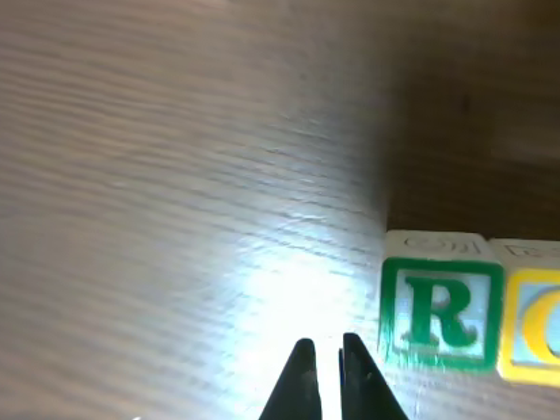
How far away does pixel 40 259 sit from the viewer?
0.175 metres

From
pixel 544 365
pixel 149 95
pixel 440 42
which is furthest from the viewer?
pixel 149 95

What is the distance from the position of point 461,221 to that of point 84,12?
141mm

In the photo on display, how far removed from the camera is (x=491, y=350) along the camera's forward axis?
0.106 m

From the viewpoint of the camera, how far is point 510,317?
0.104 metres

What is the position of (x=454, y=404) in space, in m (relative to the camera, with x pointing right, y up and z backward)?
(0.059, -0.066, -0.143)

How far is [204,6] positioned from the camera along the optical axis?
142 mm

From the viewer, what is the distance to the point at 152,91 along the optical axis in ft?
0.497

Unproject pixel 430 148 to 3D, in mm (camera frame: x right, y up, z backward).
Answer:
(46, 19, -132)

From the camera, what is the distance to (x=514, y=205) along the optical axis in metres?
0.128

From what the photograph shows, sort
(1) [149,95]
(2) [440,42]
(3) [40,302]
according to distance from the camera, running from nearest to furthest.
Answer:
(2) [440,42] → (1) [149,95] → (3) [40,302]

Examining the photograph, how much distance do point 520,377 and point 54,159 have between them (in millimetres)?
165

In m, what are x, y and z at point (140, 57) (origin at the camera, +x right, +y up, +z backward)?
(-0.046, 0.051, -0.150)

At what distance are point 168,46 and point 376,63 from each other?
0.068 meters

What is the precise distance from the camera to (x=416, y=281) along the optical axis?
108 mm

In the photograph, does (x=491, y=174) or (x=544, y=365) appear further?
(x=491, y=174)

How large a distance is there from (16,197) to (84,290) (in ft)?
0.141

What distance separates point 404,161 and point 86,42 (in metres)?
0.114

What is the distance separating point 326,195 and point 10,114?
0.389 ft

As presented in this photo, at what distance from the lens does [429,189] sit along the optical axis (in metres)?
0.134

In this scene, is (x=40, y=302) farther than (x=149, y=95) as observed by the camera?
Yes

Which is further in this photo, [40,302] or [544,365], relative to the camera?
[40,302]

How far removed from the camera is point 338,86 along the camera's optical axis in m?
0.136
